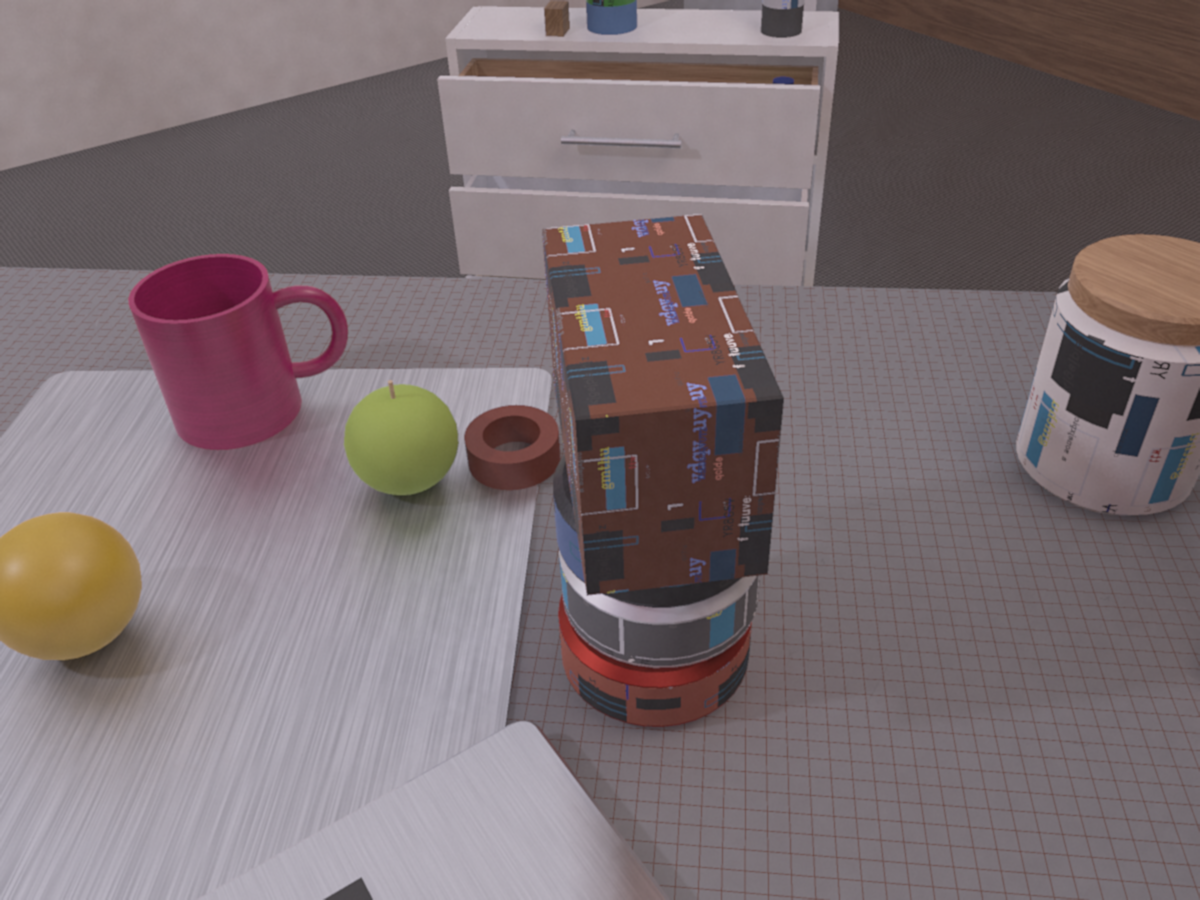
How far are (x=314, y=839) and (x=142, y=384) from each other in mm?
370

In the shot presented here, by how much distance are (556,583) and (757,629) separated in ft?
0.330

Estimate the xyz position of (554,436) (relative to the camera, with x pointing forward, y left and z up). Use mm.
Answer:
(568, 25, 7)

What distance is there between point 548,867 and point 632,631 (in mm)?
92

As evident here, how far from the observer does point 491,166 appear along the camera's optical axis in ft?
5.030

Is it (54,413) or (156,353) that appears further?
(54,413)

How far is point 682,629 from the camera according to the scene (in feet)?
1.335

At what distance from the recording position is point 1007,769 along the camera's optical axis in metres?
0.423

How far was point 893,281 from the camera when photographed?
2.540m

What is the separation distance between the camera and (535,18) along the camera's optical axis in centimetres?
160.6

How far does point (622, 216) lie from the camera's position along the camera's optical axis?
152.9 cm

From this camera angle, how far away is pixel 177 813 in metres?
0.418

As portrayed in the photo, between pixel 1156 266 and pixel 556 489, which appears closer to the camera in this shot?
pixel 556 489

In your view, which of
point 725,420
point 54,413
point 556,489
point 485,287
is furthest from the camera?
point 485,287

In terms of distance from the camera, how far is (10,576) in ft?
1.449

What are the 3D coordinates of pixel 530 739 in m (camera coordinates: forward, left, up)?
(0.425, 0.028, -0.118)

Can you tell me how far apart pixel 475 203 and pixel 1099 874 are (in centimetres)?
133.8
